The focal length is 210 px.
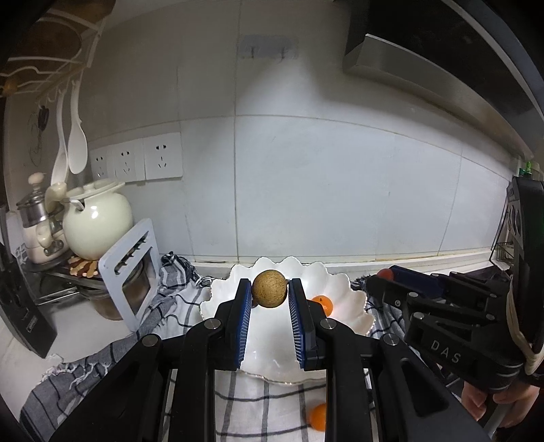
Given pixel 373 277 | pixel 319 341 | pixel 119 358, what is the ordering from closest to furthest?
pixel 319 341 < pixel 373 277 < pixel 119 358

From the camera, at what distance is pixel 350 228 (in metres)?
0.445

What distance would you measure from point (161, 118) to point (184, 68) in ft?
0.371

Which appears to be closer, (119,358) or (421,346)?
(421,346)

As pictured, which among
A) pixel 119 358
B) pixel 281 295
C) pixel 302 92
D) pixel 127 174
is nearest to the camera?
pixel 281 295

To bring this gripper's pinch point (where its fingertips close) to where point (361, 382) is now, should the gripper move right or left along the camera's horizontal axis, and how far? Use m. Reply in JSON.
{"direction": "right", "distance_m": 0.027}

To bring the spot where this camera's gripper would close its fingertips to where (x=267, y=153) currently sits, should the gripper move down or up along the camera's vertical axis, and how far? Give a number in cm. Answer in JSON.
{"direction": "up", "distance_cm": 17.9}

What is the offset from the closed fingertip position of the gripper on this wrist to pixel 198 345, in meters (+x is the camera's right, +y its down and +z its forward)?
(-0.024, 0.005, -0.068)

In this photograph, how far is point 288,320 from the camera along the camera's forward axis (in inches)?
14.42

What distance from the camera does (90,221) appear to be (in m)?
0.255

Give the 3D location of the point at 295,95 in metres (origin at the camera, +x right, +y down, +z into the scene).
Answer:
(0.047, -0.250, 0.325)

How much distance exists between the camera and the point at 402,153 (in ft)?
1.215

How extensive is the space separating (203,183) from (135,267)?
218 mm

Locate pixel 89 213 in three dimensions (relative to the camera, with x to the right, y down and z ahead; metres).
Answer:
(-0.300, -0.030, 0.252)

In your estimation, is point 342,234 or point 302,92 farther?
point 342,234

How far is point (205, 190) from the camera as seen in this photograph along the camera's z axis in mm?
399

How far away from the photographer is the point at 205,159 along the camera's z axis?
372 millimetres

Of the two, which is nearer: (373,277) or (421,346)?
(421,346)

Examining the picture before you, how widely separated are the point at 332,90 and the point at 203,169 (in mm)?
295

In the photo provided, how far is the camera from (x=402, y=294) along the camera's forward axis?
0.399 feet

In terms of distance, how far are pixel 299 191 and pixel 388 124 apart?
24.6cm

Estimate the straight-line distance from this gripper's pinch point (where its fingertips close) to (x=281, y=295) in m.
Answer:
0.017

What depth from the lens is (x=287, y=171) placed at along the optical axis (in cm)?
38.9

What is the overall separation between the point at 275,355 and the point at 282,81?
47.4 centimetres

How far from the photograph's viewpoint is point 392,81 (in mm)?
267

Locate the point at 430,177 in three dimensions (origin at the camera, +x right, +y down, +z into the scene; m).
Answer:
(0.399, -0.131, 0.392)

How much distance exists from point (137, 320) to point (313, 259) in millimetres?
399
